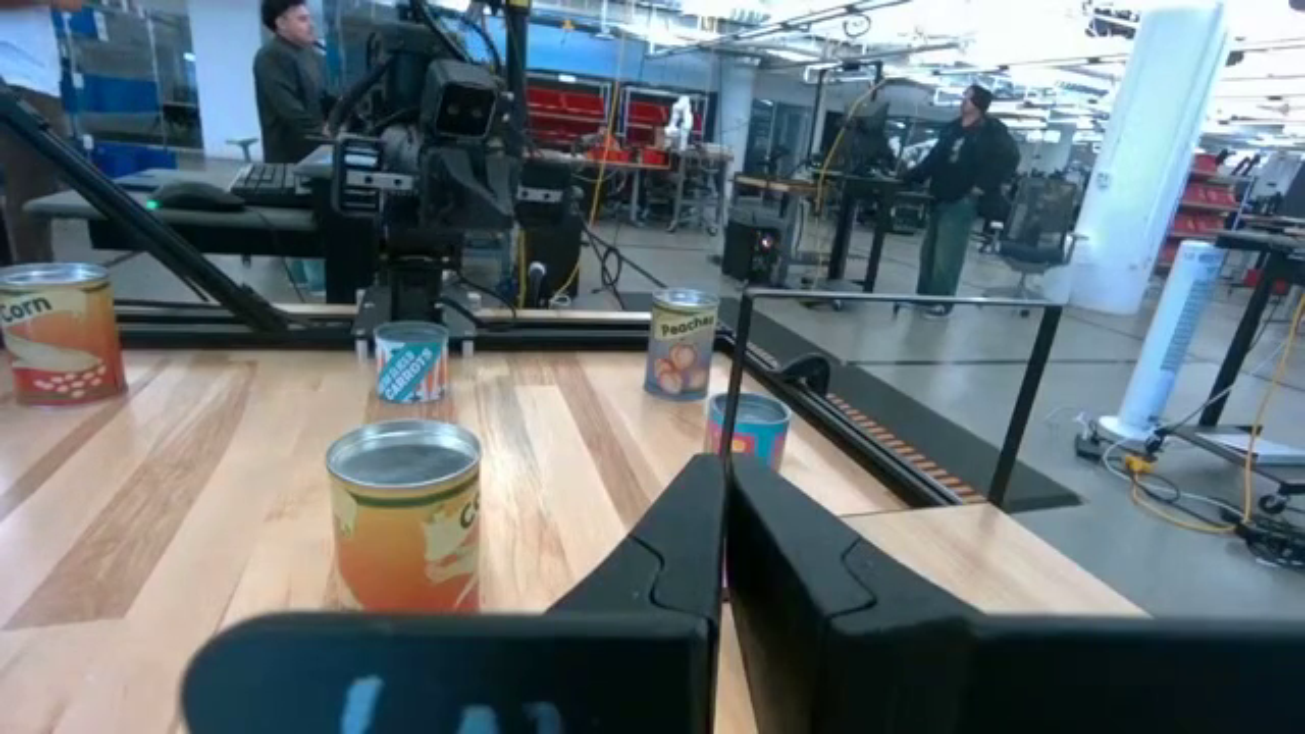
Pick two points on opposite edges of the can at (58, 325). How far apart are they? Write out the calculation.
True span ≈ 11.3 cm
Endpoints: (48, 263), (71, 404)
Apparent span = √((71 − 48)² + (404 − 263)²) = 143 px
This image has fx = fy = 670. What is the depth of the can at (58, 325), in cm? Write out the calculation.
Depth = focal length × true span ÷ apparent span = 670 × 11.3 ÷ 143 = 52.9 cm
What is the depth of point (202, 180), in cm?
111.2
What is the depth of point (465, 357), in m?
0.739
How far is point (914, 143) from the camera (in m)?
4.776
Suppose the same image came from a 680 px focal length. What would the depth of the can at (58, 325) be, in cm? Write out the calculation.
Depth = focal length × true span ÷ apparent span = 680 × 11.3 ÷ 143 = 53.7 cm
